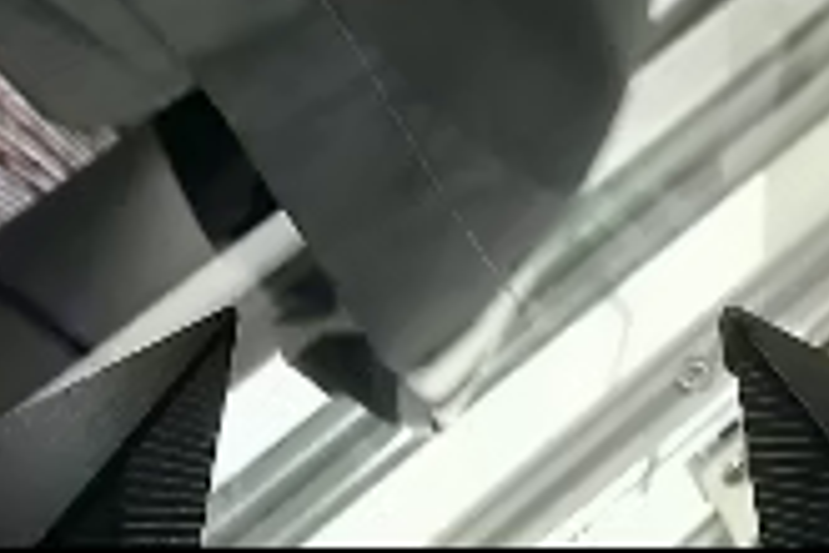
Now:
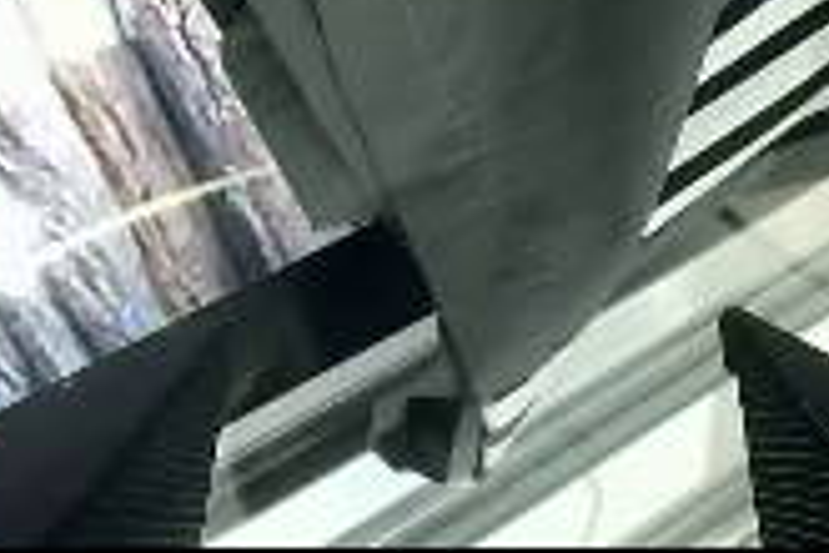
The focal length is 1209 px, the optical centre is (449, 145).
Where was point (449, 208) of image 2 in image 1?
[329, 84]
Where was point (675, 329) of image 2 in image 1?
[710, 110]
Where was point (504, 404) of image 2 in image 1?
[444, 368]
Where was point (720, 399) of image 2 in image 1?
[777, 175]
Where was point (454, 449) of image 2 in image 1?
[397, 402]
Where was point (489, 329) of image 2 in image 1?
[417, 253]
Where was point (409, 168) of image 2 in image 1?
[250, 40]
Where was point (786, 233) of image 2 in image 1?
out of view
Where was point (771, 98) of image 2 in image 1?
out of view
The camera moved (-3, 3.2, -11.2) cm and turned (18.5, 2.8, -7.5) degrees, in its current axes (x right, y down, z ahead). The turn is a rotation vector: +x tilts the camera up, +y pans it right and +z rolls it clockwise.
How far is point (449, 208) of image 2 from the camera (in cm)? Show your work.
Same point in image 1: (329, 84)
Lens distortion: small
Without the rotation = (329, 84) rotated by (-18.5, -2.8, 7.5) degrees = (246, 462)
Shift in y = 462 − 208 = 254 px
Pixels from centre = 462 − 145 = 317 px
Depth = (focal length × move down − pixels from centre × move ahead) / shift = (1209 × 3.2 − 317 × (-11.2)) / 254 = (3868.8 − (-3550.4)) / 254 = 7419.2 / 254 = 29.2 cm
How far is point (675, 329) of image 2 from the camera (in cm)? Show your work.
Same point in image 1: (710, 110)
Lens distortion: small
Without the rotation = (710, 110) rotated by (-18.5, -2.8, 7.5) degrees = (636, 541)
Shift in y = 541 − 329 = 212 px
Pixels from centre = 541 − 145 = 396 px
Depth = (focal length × move down − pixels from centre × move ahead) / shift = (1209 × 3.2 − 396 × (-11.2)) / 212 = (3868.8 − (-4435.2)) / 212 = 8304 / 212 = 39.2 cm
